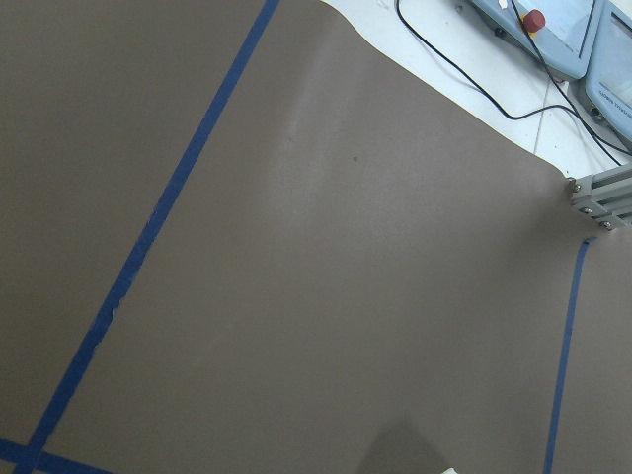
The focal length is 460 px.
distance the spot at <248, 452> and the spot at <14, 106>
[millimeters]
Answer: Roughly 276 mm
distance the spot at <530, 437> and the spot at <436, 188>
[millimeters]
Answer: Roughly 242 mm
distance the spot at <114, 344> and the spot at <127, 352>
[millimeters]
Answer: Roughly 10 mm
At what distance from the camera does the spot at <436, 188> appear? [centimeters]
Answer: Roughly 42.8 cm
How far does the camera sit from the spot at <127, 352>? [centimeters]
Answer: Roughly 29.5 cm
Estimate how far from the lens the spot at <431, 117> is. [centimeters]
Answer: Roughly 44.4 cm
